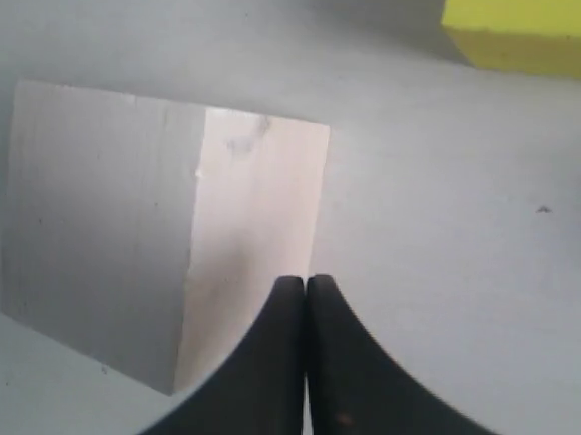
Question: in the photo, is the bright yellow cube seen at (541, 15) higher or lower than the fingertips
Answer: higher

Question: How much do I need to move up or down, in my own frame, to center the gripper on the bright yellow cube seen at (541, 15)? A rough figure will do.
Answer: up by 0.07m

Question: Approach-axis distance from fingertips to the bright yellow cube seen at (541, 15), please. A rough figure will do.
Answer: approximately 0.01m

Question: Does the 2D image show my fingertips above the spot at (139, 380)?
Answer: yes

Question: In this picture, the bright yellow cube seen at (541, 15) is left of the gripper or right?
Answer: right

